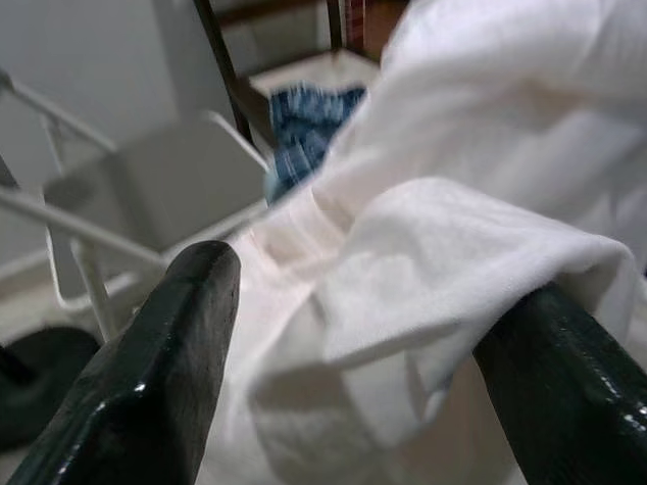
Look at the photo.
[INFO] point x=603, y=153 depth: 18.5 centimeters
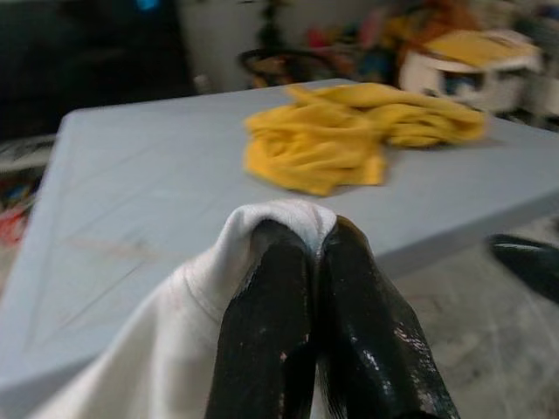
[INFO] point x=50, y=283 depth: 33.6 centimeters
